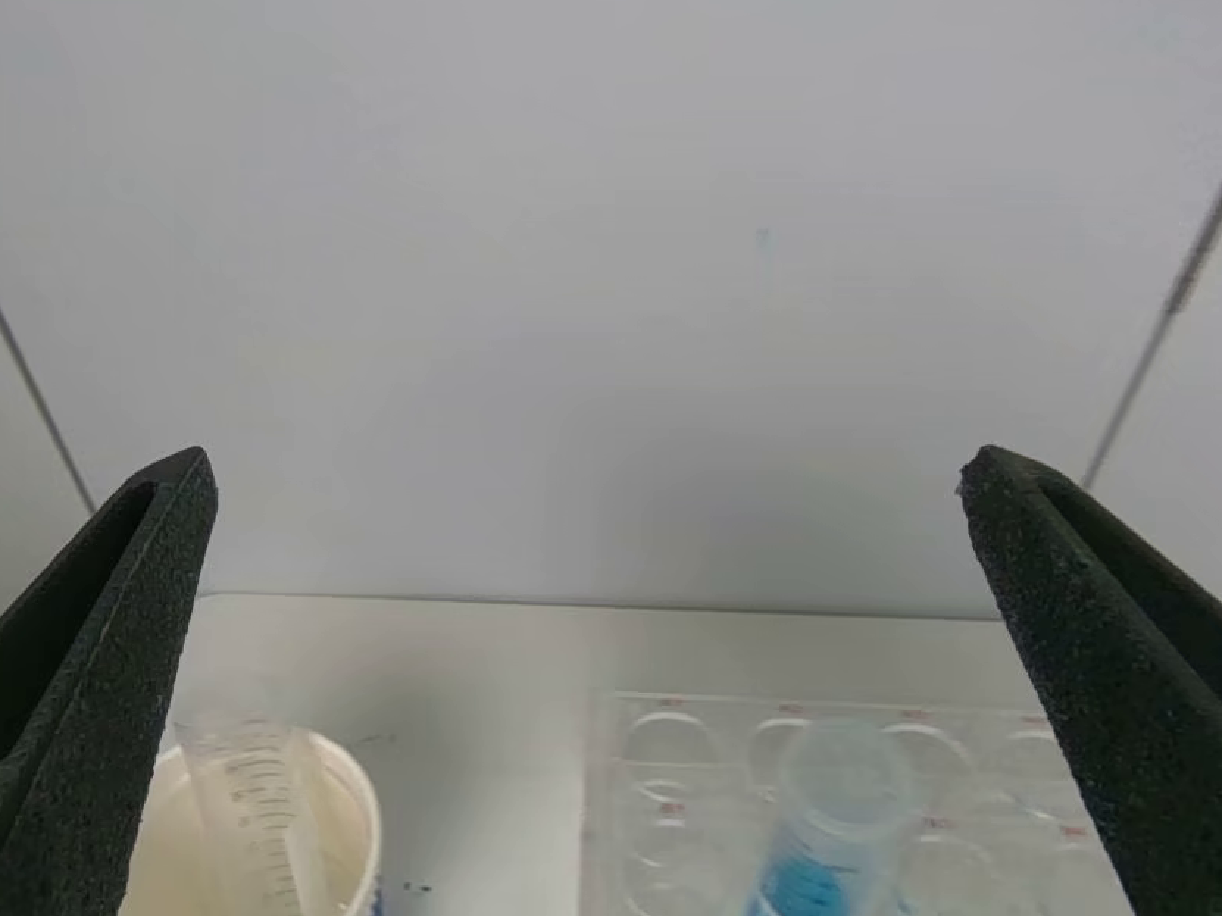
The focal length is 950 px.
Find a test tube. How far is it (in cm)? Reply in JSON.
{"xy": [844, 777], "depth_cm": 26.9}
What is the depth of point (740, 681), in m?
0.396
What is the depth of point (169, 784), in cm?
27.9
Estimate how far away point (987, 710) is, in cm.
36.9
